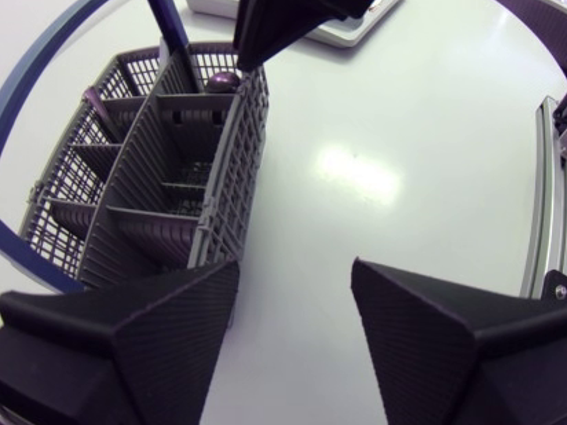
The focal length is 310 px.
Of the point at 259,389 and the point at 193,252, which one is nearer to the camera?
the point at 193,252

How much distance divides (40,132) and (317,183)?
0.444 m

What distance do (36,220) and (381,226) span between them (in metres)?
0.293

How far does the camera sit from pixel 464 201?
11.21 inches

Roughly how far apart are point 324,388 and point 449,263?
0.158 meters

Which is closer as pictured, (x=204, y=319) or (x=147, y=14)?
(x=204, y=319)

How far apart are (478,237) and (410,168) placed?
102 mm

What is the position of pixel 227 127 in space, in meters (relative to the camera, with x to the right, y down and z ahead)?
(-0.036, -0.054, 0.191)

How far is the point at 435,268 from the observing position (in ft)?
0.848

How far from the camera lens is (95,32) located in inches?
19.98

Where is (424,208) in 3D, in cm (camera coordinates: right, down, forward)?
(13.8, -0.3, 28.5)

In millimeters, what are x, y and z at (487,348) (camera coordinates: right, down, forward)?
(32, 22, 39)

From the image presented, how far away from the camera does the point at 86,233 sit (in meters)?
0.204

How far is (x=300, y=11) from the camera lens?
0.144m

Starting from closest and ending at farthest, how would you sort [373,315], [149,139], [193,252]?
[373,315], [193,252], [149,139]

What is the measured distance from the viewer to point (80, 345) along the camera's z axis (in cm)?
4.0

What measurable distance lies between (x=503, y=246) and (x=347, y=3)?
28.0 centimetres

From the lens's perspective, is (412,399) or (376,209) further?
(376,209)

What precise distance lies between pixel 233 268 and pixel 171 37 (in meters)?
0.220

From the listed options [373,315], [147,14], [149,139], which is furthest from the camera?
[147,14]

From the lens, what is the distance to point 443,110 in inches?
13.37

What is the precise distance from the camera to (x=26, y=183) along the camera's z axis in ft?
1.101

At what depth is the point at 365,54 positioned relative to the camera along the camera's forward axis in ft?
1.290
